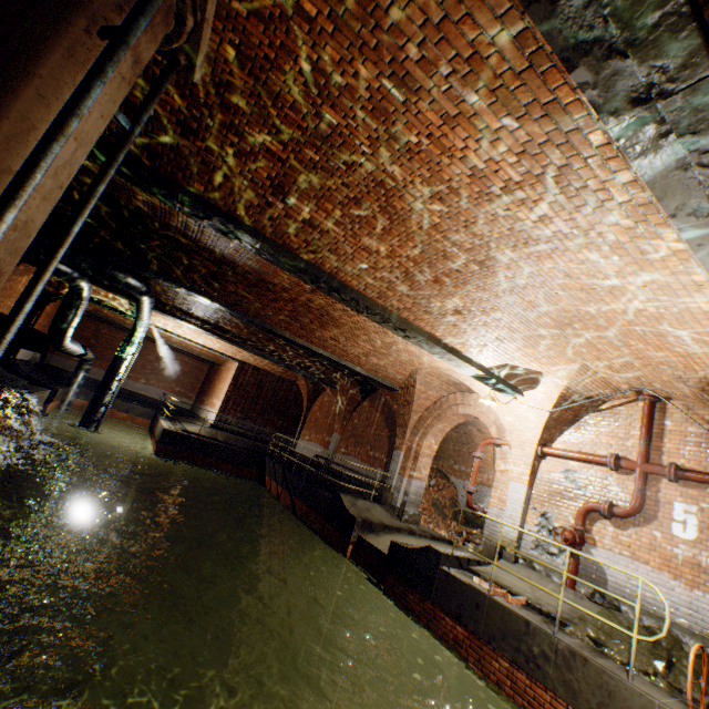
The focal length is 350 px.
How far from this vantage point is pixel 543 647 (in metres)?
5.58

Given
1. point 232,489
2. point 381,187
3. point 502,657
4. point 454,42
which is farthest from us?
point 232,489

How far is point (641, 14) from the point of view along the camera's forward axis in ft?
6.25

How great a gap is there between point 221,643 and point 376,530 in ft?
19.5

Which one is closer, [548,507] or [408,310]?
[408,310]

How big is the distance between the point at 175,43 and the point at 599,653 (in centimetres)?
947

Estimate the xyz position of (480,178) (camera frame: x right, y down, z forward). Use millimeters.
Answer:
(1327, -1853, 3740)

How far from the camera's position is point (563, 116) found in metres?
2.70

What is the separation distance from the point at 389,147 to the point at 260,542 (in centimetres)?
1572

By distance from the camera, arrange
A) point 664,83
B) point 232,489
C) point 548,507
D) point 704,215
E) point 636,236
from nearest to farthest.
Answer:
point 664,83, point 704,215, point 636,236, point 548,507, point 232,489

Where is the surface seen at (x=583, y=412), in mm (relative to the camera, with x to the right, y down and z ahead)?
(5646, 1436, 8750)

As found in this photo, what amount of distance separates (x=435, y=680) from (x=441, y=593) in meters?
1.43

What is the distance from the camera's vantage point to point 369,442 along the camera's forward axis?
15.4m

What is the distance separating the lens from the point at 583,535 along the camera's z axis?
7.67 metres

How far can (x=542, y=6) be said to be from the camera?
6.56ft

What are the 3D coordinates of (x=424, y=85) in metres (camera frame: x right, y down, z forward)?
(0.59, -2.26, 2.98)

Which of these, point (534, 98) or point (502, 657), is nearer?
point (534, 98)

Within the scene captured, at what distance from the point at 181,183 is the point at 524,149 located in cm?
454

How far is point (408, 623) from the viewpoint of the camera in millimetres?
7762

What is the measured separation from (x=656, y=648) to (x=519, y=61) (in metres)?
8.39

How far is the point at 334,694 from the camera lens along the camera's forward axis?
887 centimetres

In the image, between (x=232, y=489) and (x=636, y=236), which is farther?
(x=232, y=489)

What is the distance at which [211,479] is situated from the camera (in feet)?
55.2
